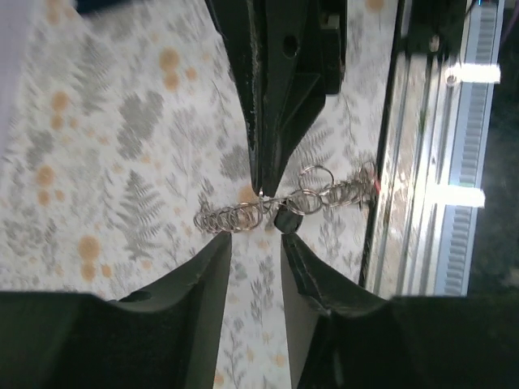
TCP lateral offset to the small key near (287, 222): Right by 2 centimetres.
forward fingertip travel left to the small key near (287, 222): 3 centimetres.
